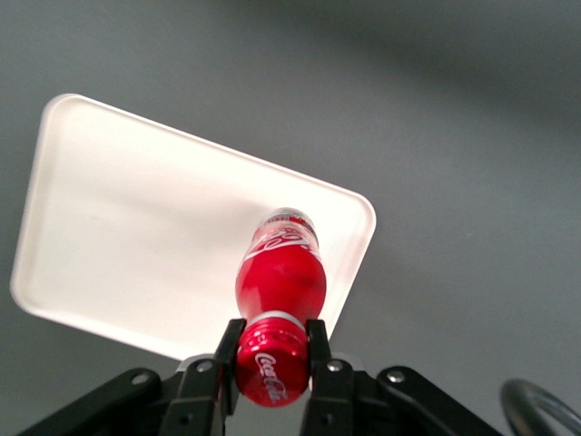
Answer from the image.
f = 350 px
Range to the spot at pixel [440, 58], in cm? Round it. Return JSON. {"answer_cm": 36}
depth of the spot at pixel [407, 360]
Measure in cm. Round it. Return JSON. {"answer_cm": 43}
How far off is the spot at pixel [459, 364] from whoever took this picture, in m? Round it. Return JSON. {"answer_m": 0.44}
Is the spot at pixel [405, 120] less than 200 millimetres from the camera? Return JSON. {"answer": false}
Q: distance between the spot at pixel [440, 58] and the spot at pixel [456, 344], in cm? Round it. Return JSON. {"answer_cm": 33}
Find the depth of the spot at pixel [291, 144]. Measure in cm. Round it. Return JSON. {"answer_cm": 38}
